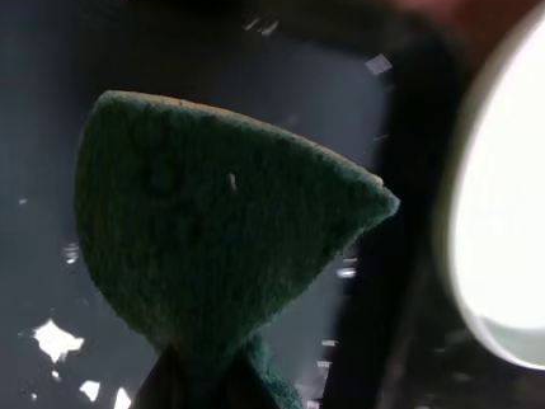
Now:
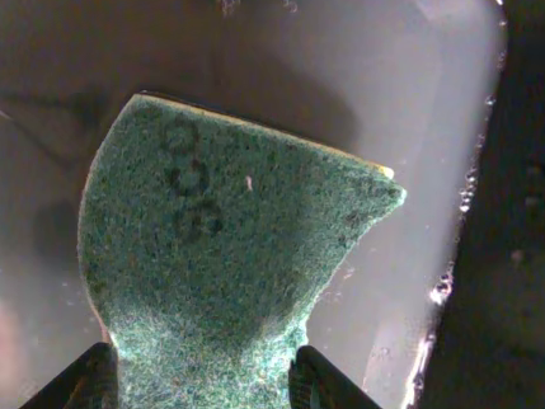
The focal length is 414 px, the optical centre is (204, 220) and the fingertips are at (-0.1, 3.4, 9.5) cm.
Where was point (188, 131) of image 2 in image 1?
[158, 128]
